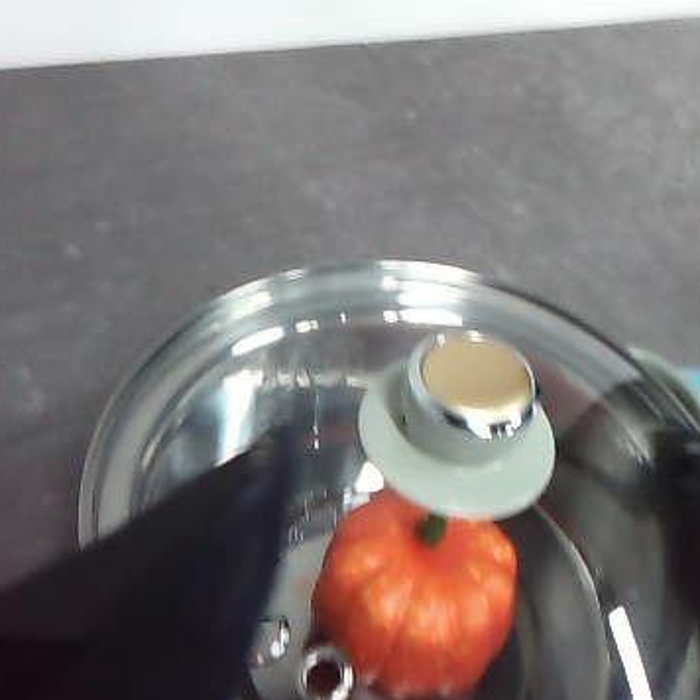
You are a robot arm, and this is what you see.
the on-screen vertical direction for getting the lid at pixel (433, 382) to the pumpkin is down
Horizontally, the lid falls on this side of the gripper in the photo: left
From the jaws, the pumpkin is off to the left as seen in the photo.
